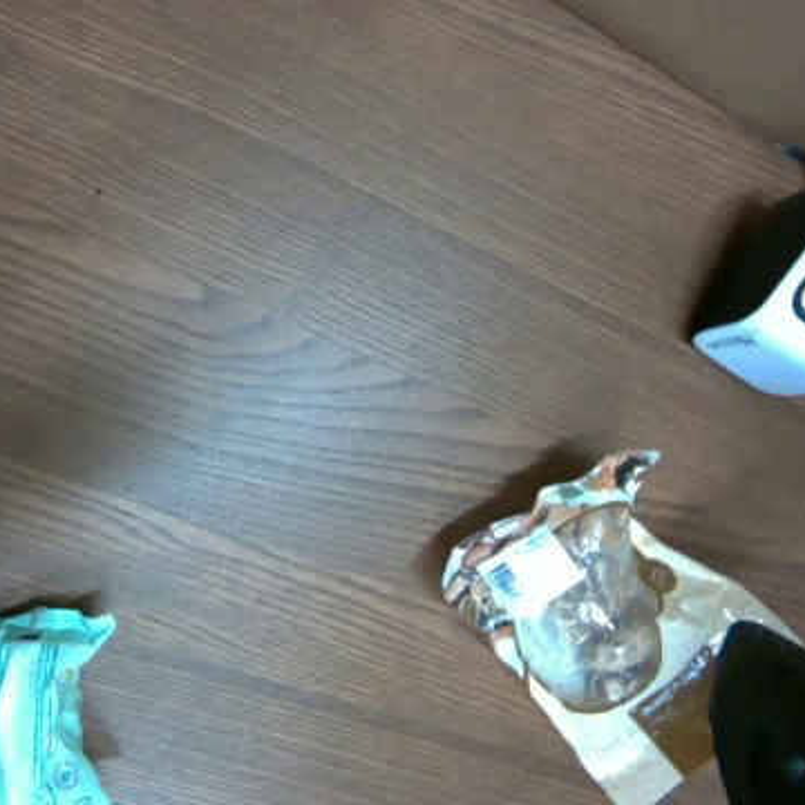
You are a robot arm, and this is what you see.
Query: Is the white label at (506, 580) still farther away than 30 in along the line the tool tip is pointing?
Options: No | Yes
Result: No
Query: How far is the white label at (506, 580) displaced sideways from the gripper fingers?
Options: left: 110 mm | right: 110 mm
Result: right: 110 mm
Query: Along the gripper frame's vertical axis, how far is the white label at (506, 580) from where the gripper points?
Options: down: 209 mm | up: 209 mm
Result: down: 209 mm
